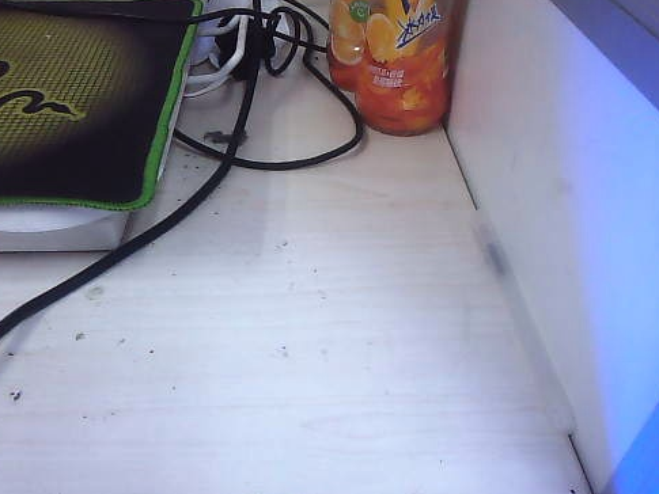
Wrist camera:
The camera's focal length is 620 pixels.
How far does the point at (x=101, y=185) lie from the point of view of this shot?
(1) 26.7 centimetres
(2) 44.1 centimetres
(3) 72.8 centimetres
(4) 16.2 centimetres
(1) 26.7 centimetres
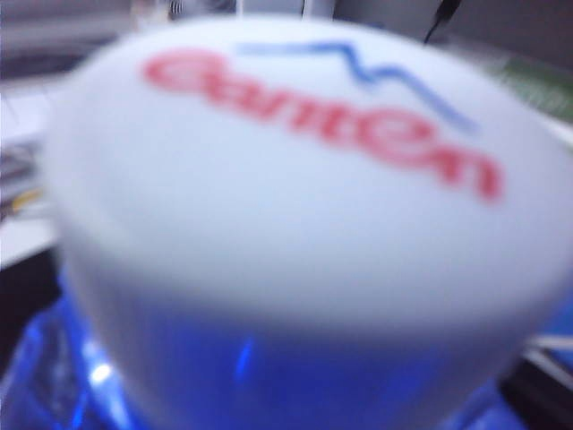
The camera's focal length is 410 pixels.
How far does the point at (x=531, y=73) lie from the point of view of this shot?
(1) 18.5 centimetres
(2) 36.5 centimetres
(2) 36.5 centimetres
